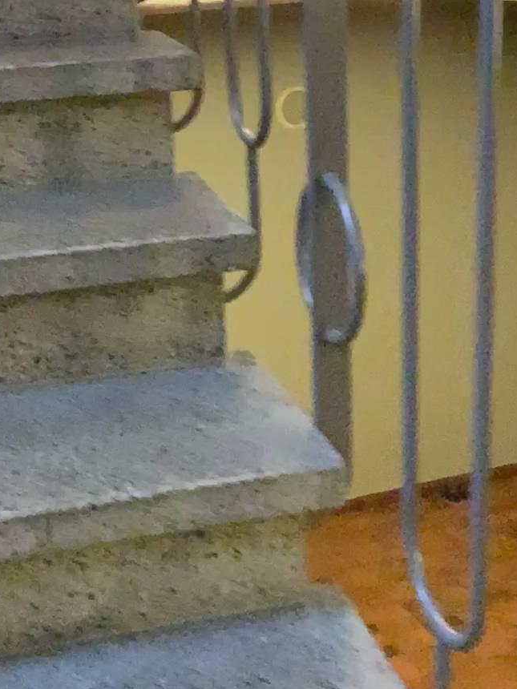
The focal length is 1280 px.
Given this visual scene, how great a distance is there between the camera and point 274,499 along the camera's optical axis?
1.27 m

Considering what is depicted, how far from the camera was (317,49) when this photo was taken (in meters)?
1.23

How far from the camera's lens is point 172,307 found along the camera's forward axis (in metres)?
1.52

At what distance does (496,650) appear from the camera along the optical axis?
112 centimetres

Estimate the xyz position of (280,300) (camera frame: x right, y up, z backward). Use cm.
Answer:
(3, 5, -156)

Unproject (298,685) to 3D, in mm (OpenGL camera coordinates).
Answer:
(37, -316, -1204)

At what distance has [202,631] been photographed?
130cm

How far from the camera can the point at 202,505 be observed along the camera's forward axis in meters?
1.25

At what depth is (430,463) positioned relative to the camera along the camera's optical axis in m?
1.51

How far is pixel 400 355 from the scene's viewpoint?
1218 millimetres

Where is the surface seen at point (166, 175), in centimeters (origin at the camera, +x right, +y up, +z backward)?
(-12, 23, -172)

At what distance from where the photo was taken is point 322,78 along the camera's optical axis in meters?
1.24
